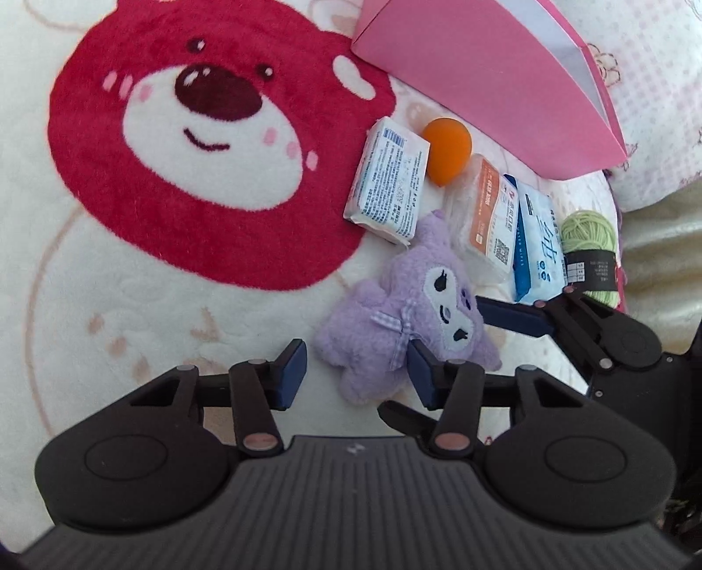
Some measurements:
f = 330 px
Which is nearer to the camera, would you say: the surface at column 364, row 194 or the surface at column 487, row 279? the surface at column 364, row 194
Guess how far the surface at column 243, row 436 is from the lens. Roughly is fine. approximately 6 centimetres
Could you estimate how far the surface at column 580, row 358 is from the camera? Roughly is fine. approximately 14 centimetres
